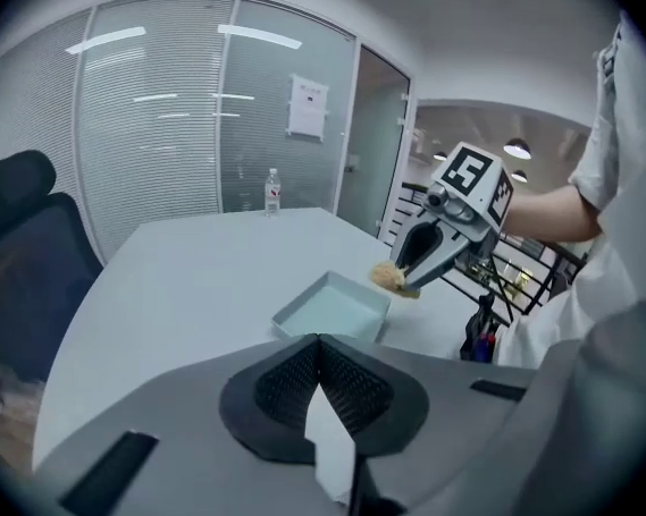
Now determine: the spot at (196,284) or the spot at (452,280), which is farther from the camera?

The spot at (452,280).

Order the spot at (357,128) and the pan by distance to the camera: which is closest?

The pan.

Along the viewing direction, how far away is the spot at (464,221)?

16.7 cm.

